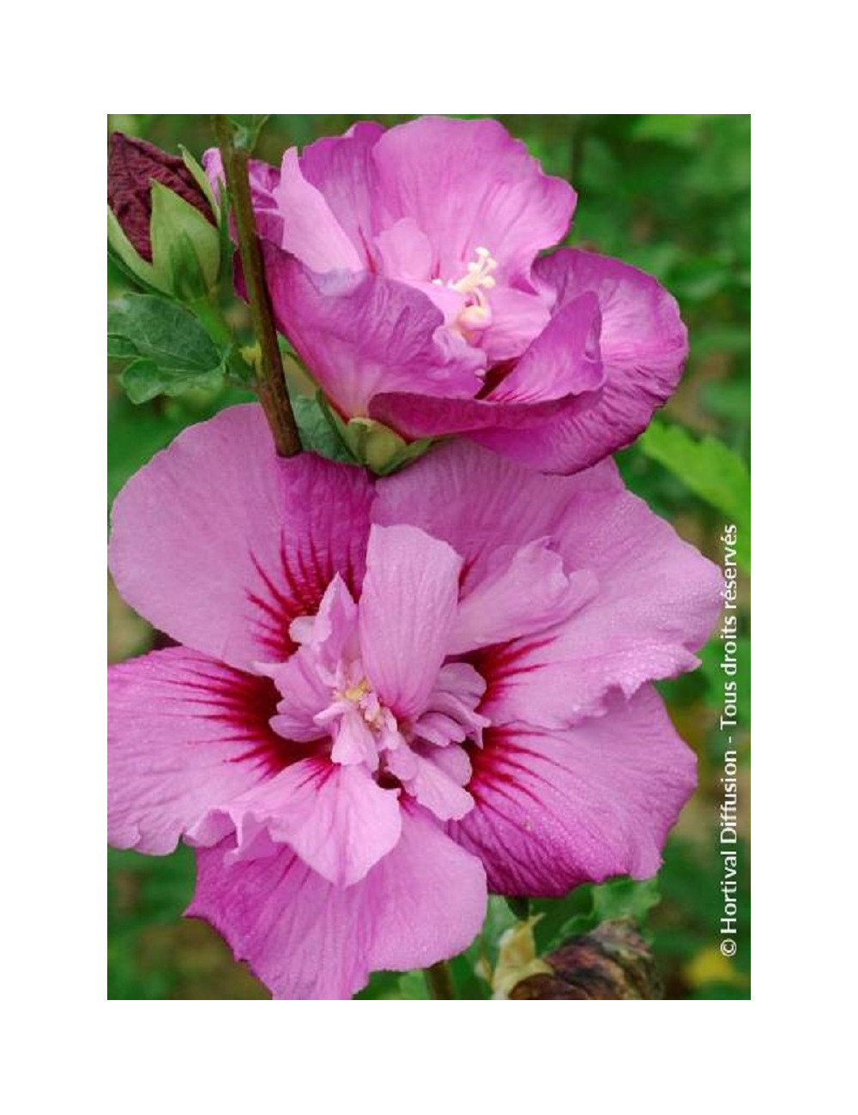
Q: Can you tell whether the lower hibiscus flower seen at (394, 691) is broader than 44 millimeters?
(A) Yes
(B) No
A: A
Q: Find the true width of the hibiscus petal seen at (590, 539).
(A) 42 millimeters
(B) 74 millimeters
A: A
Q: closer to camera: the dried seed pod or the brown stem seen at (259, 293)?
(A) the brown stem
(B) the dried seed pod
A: A
